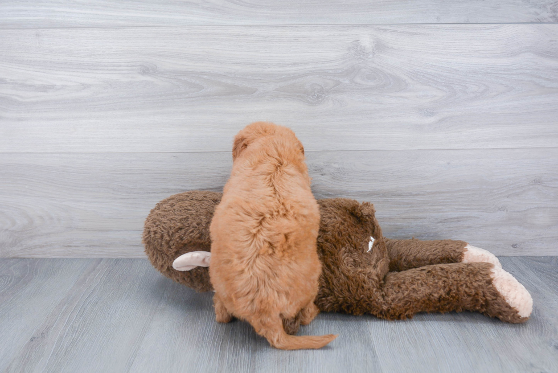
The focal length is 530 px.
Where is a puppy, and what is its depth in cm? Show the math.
Location: (267, 238)
Edge pixels: (263, 122), (274, 345)
Apparent span = √((274 − 263)² + (345 − 122)²) = 223 px
True span ≈ 30.0 cm
Depth = focal length × true span ÷ apparent span = 530 × 30.0 ÷ 223 = 71.3 cm
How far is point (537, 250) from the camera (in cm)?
99.4
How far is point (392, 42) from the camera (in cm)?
90.4
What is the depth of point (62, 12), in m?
0.91
